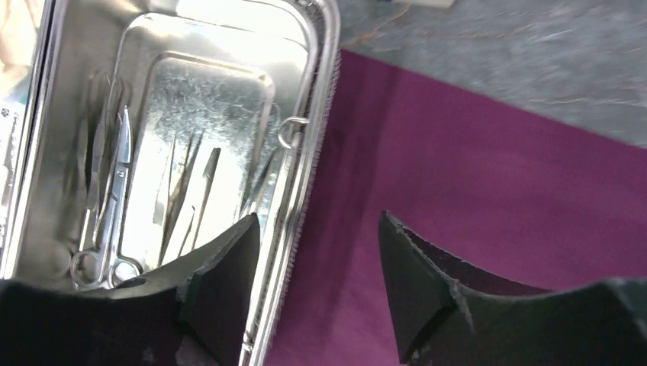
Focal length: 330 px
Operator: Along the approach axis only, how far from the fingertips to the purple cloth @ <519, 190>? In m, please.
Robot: About 0.053m.
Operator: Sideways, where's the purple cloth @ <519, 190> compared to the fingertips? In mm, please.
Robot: 133mm to the right.
